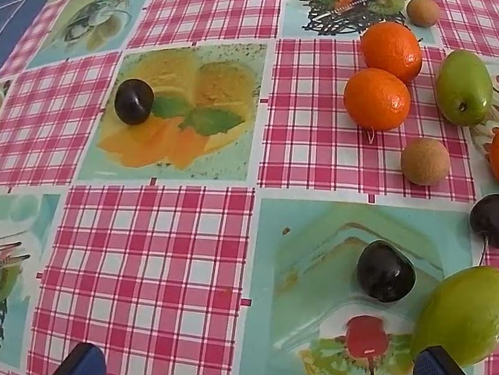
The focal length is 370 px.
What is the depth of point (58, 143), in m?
0.238
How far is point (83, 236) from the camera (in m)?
0.205
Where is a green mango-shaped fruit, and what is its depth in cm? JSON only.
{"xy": [466, 317], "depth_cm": 13.0}
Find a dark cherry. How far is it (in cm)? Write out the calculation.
Location: (386, 276)
Edges: (364, 292), (402, 254)
Apparent span = √((402 − 364)² + (292 − 254)²) = 54 px
Real span ≈ 2.4 cm
Depth = focal length × real span ÷ apparent span = 370 × 2.4 ÷ 54 = 16.4 cm
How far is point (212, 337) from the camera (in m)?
0.173
